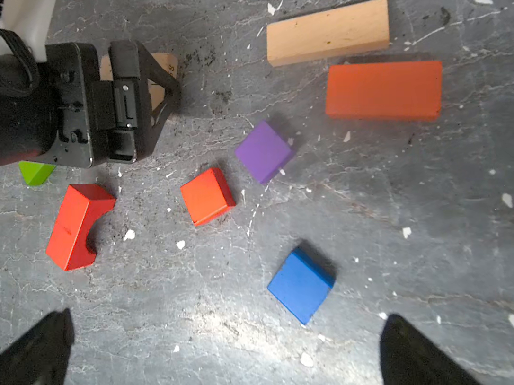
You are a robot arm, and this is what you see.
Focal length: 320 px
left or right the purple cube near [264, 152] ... right
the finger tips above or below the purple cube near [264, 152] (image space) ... below
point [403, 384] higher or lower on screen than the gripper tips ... lower
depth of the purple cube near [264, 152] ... 21.2 cm
